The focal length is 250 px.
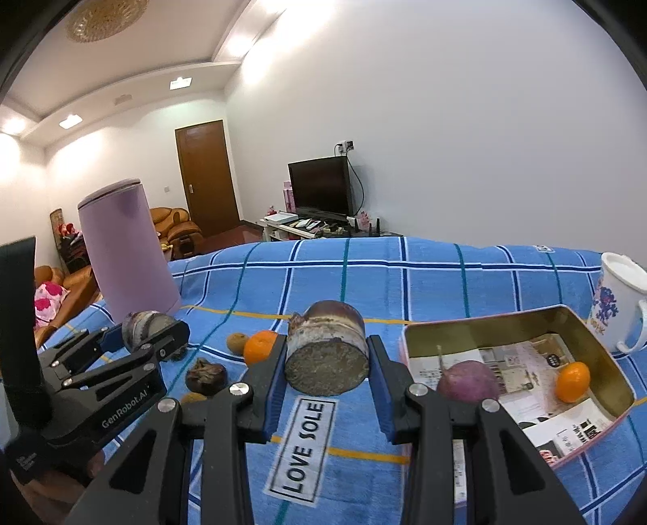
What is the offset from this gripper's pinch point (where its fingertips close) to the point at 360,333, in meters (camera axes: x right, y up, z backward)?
(0.014, 0.012, 0.020)

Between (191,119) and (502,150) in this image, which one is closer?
(502,150)

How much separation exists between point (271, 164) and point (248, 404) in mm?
3103

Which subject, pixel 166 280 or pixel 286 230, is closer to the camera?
pixel 166 280

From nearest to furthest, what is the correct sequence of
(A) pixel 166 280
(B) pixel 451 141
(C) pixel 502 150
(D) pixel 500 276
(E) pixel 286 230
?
(D) pixel 500 276 → (A) pixel 166 280 → (C) pixel 502 150 → (B) pixel 451 141 → (E) pixel 286 230

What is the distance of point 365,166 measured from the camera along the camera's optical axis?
1613mm

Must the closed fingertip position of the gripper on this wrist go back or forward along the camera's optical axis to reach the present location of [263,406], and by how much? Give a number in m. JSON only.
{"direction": "back", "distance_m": 0.056}

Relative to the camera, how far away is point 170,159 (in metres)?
3.24

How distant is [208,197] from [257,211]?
3.739 ft

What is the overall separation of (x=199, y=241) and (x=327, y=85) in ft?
8.11

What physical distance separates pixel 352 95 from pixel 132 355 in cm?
190.8

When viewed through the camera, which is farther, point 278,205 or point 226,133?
point 226,133

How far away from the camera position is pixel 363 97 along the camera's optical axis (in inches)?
53.47

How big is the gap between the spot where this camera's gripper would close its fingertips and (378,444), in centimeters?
9.5

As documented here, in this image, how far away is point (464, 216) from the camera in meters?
1.17

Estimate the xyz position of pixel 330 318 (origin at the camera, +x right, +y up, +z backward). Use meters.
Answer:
(0.002, -0.018, -0.109)

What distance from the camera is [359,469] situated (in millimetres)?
132

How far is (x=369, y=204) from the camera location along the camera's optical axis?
1.72 m

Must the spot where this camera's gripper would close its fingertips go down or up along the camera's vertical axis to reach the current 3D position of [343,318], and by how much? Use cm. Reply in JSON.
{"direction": "up", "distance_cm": 1.8}

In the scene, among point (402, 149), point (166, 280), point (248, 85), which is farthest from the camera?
point (248, 85)

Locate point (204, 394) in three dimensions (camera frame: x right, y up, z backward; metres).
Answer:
(-0.110, -0.106, -0.188)

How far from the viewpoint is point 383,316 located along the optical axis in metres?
0.28

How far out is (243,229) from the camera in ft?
13.69

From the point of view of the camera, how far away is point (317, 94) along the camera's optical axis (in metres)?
1.67

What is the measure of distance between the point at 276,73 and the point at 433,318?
114.88 inches

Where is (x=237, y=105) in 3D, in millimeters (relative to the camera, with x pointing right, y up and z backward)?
(-1400, 2714, -3019)

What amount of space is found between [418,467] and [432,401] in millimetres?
27
